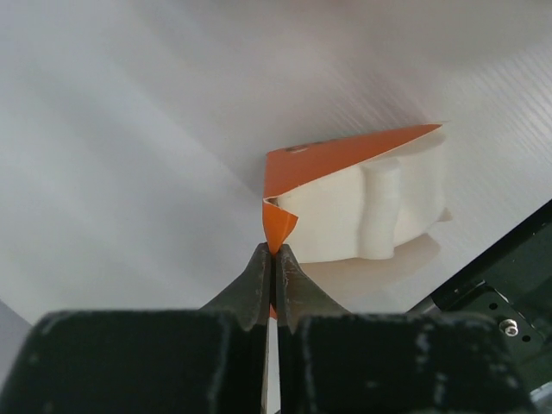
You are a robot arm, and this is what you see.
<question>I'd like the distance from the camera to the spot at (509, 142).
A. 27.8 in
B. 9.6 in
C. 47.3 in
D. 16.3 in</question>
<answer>B</answer>
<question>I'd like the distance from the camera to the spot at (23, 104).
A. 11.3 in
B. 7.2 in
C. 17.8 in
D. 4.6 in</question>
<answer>A</answer>
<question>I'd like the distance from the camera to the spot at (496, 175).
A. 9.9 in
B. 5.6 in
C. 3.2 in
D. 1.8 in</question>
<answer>A</answer>
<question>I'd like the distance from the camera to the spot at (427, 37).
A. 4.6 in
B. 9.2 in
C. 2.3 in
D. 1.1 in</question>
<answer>B</answer>
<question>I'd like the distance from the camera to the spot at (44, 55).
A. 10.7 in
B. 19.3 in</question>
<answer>A</answer>
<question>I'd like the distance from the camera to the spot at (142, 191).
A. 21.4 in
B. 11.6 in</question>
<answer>B</answer>
